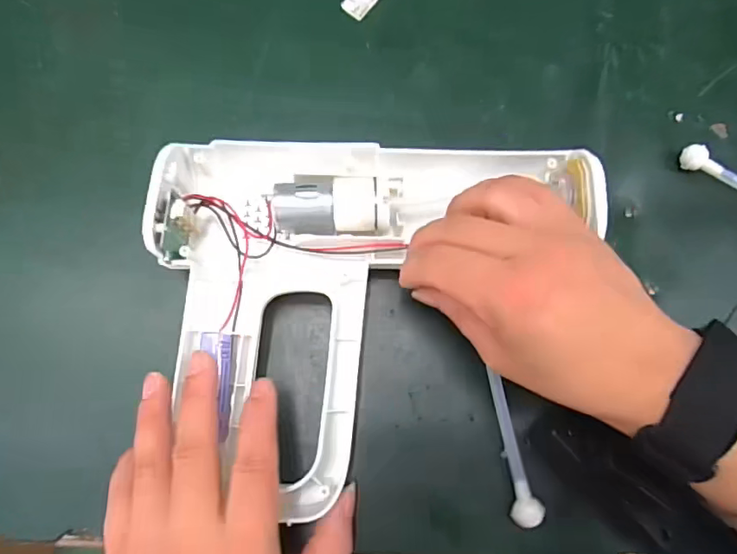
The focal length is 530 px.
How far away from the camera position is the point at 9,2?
1.050ft

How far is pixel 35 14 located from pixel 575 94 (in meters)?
0.325

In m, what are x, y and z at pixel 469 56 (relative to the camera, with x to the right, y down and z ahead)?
(0.060, -0.132, 0.319)

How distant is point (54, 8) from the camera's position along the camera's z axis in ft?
1.046

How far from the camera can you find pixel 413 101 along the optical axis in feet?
1.032

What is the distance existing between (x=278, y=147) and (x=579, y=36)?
19.2cm

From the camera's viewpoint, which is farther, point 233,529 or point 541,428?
point 541,428

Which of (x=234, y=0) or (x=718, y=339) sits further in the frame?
(x=234, y=0)

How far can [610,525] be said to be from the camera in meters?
0.257

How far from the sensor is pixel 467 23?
1.057ft

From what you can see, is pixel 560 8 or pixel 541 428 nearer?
pixel 541 428

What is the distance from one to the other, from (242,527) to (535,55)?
11.65 inches

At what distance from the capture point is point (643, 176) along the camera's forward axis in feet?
0.997

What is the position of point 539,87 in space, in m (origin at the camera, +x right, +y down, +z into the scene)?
(0.101, -0.112, 0.314)

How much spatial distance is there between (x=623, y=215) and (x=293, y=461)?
0.226m

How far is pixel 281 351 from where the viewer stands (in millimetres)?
282

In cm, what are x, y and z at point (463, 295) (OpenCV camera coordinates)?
(3.8, 0.7, 21.2)

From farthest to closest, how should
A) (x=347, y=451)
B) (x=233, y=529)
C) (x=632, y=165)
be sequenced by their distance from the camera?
(x=632, y=165)
(x=347, y=451)
(x=233, y=529)

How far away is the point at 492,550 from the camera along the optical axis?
264mm

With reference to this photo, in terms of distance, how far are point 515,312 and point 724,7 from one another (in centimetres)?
27.3

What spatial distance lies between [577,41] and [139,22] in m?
0.262

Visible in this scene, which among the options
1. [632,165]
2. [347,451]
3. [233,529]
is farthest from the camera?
[632,165]

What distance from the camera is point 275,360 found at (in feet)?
0.921
